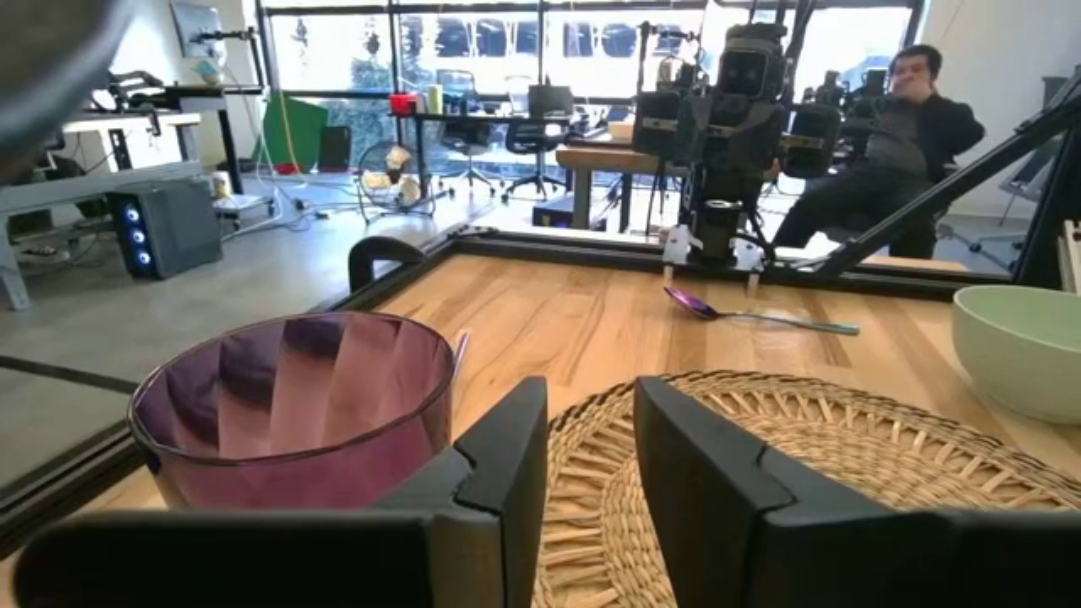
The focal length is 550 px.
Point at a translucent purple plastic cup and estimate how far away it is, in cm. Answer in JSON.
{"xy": [291, 419], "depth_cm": 19.9}
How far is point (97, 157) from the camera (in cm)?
331.3
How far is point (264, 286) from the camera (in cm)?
324.1
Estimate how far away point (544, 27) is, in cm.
457.2
